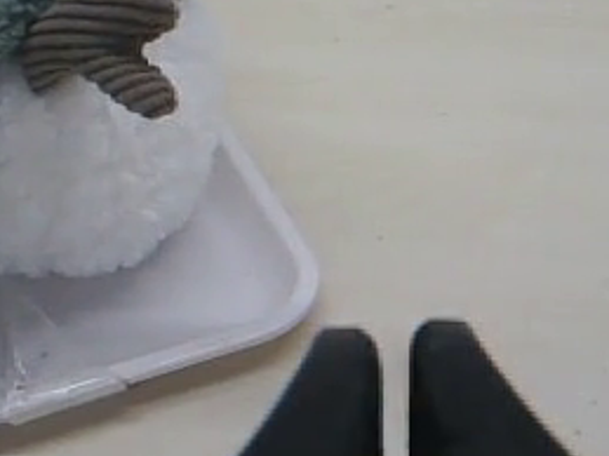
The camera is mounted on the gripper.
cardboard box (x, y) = Not in the image.
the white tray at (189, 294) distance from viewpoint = 40.1 centimetres.
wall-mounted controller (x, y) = Can't see any wall-mounted controller.
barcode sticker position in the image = Not in view.
